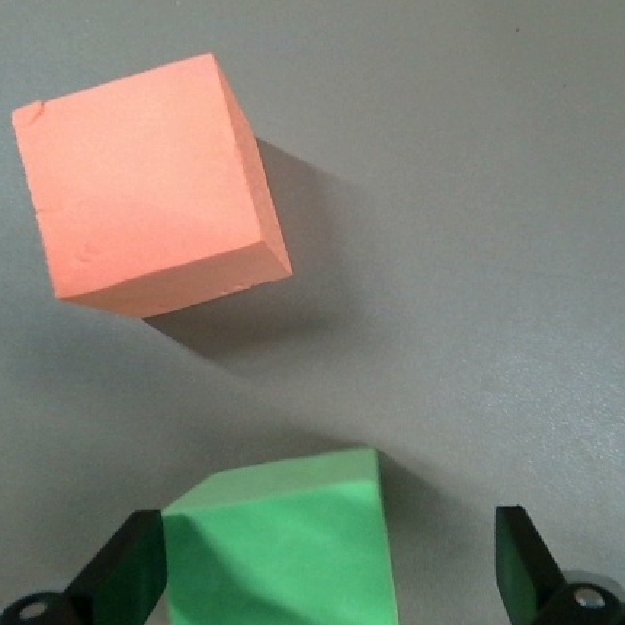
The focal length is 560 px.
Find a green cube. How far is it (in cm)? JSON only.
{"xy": [279, 567], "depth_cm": 14.4}
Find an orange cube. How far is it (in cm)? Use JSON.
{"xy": [146, 185], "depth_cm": 16.1}
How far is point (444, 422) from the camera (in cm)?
20.9
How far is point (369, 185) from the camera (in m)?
0.22
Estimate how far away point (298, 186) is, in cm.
22.1
